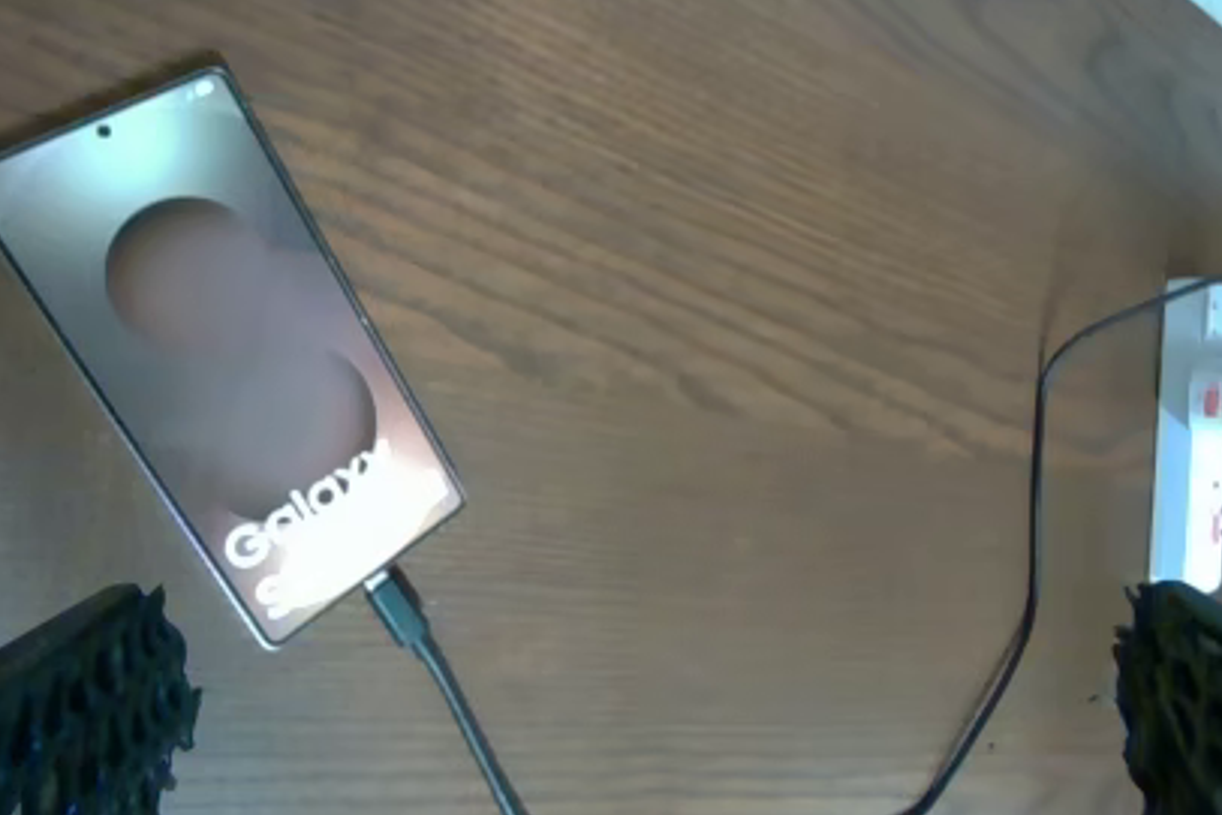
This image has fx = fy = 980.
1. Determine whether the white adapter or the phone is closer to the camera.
The phone.
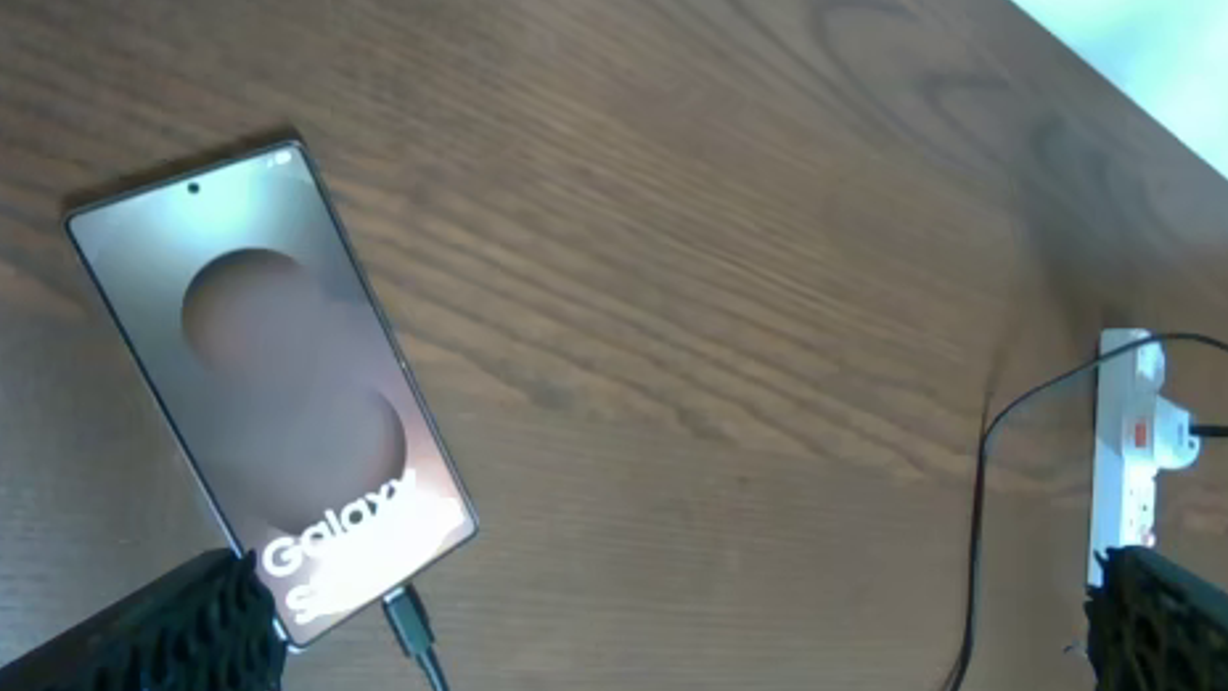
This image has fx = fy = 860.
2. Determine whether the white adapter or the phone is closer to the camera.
The phone.
